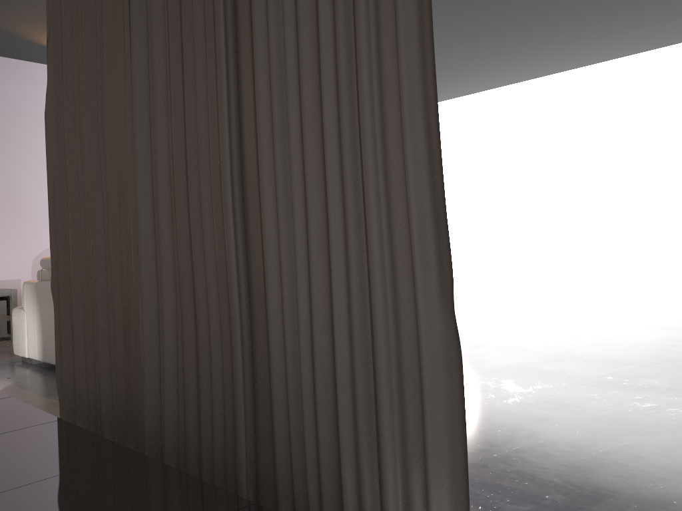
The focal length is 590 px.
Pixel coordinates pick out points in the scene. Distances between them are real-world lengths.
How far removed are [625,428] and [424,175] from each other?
6.50 ft

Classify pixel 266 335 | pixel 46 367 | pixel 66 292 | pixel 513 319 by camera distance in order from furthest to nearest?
pixel 513 319, pixel 46 367, pixel 66 292, pixel 266 335

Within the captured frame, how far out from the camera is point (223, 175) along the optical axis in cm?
154

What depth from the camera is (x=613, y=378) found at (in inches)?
132

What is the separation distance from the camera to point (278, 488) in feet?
4.64

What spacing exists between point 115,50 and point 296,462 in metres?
1.46

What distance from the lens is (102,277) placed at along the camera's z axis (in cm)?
208

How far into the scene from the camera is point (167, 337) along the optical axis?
1.77 m

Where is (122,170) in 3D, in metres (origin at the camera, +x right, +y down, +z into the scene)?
(-0.73, -0.19, 1.98)

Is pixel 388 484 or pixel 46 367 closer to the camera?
pixel 388 484

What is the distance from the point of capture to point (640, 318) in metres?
5.62

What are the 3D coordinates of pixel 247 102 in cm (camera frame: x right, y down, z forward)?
(-24, -31, 150)

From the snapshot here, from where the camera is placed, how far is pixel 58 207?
2317 millimetres

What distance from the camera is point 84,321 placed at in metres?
2.19

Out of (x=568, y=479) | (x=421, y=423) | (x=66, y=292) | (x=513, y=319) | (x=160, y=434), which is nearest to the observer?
(x=421, y=423)

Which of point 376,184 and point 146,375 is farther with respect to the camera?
point 146,375

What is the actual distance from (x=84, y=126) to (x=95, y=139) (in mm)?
83

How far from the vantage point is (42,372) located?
4341 mm

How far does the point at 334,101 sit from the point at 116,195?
1054 millimetres

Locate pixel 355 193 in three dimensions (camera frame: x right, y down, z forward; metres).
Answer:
(0.03, -0.07, 1.25)

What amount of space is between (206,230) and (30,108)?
5.80 metres

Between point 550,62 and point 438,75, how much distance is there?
1394mm

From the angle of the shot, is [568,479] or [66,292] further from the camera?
[66,292]
